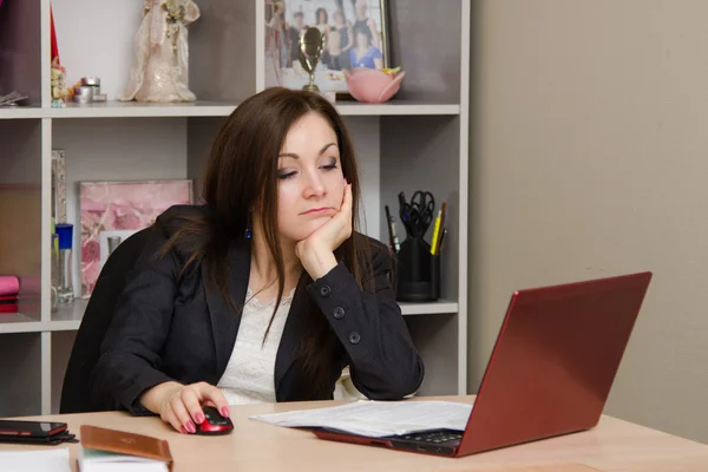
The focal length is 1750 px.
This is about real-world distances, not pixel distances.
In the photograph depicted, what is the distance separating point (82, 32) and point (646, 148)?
168 cm

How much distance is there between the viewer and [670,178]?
325 cm

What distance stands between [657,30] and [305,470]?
1.57 metres

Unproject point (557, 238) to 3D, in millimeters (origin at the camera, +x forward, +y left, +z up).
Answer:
(3815, -444, -6)

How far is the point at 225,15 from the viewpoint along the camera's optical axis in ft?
14.0

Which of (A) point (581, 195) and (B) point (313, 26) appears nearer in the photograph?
(A) point (581, 195)

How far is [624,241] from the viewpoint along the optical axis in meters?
3.47

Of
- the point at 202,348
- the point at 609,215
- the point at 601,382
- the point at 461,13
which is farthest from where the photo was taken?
the point at 461,13

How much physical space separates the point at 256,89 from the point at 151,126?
611 millimetres

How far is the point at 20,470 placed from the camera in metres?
1.94

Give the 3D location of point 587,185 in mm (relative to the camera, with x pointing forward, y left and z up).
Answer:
(3656, -487, 105)

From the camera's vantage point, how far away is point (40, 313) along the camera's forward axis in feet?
12.6

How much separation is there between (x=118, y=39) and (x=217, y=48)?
0.95 feet

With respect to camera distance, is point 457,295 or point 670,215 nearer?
point 670,215

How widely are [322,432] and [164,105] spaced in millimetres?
1918

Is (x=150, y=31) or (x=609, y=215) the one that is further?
(x=150, y=31)

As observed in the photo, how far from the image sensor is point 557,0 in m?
3.80

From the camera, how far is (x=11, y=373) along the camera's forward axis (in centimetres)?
418

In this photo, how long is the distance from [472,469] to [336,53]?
267 centimetres

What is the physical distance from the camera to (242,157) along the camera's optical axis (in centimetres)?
289

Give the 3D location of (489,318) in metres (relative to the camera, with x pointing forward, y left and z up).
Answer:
(4.30, -0.33, -0.20)

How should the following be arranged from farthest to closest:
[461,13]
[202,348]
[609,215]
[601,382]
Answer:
[461,13], [609,215], [202,348], [601,382]

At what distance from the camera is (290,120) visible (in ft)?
9.36
